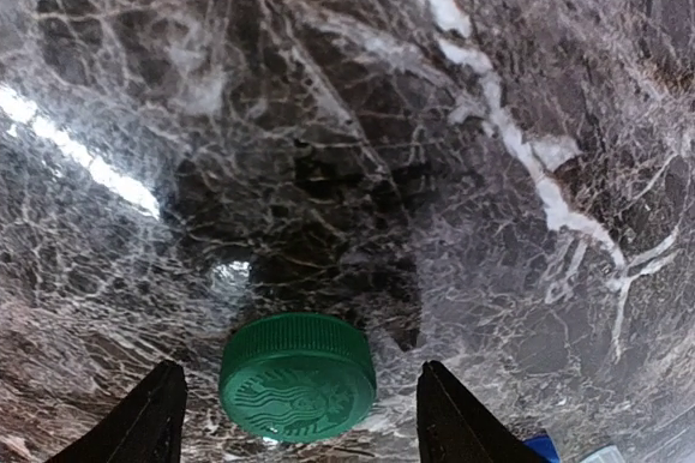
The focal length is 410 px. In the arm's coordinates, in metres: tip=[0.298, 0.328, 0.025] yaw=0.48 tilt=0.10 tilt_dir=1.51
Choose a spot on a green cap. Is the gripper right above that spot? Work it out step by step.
Green cap: at (298, 376)
Where the gripper would land: (300, 384)
Offset right in the picture ~ -0.001 m
Offset up in the picture ~ 0.009 m
Picture right, in the arm's axes = (cos(yaw), sin(yaw)) = (cos(0.48), sin(0.48)) = (0.887, 0.462)
Picture up, in the arm's axes = (-sin(yaw), cos(yaw)) = (-0.462, 0.887)
Move = offset right * picture right + offset up * picture up = -0.001 * (0.887, 0.462) + 0.009 * (-0.462, 0.887) = (-0.005, 0.008) m
New position = tip + move = (0.298, 0.328) + (-0.005, 0.008) = (0.293, 0.336) m
Length of the move = sqrt((-0.005)**2 + 0.008**2) = 0.009 m
Lined up (within 0.02 m)? 0.009 < 0.02, so yes
